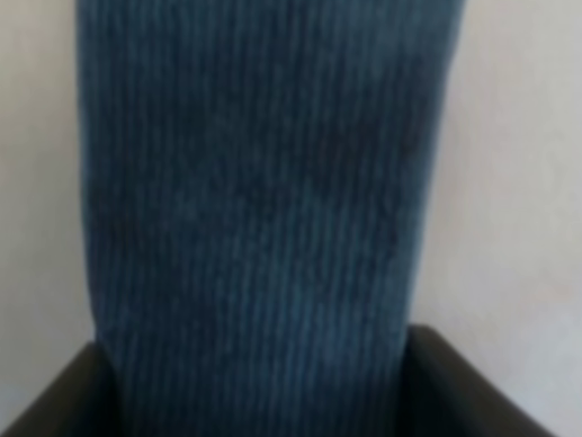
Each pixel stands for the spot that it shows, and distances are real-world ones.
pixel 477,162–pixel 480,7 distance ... 3.6 cm
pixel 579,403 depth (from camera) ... 17.1 cm
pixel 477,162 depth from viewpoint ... 16.6 cm
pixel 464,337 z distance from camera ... 17.4 cm
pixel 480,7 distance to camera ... 16.0 cm
